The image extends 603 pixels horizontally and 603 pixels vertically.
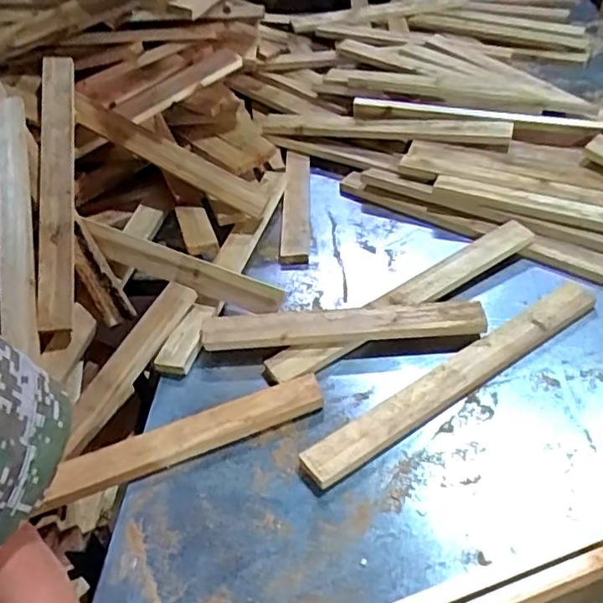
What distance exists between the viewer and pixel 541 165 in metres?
1.123

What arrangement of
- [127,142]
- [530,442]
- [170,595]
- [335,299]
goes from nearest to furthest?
[170,595]
[530,442]
[335,299]
[127,142]

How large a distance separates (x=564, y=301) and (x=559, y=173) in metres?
0.325

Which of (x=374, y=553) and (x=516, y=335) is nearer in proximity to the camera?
(x=374, y=553)

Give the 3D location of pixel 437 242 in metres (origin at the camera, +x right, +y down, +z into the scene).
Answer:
(0.233, -0.101, 1.023)

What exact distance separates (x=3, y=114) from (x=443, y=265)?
2.537 feet

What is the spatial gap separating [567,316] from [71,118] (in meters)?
0.865

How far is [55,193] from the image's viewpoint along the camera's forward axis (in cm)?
97.2

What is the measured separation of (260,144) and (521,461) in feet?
2.480

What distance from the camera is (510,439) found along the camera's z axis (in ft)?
2.499

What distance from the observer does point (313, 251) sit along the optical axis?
3.453 ft

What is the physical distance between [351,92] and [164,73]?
38.8 cm

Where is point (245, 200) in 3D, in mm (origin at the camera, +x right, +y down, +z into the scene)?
(-97, -175, 1038)

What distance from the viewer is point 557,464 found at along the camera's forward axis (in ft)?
2.383

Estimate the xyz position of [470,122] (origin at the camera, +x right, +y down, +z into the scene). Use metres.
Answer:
(0.317, -0.335, 1.120)

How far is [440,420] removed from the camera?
777 mm

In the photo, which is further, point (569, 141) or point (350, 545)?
point (569, 141)

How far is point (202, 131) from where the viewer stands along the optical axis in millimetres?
1186

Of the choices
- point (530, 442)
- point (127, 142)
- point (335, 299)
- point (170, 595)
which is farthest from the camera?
point (127, 142)

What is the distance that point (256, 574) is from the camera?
0.654 meters

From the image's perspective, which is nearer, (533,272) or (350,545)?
(350,545)

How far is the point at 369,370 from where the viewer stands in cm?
85.1

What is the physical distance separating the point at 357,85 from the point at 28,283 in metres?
0.759
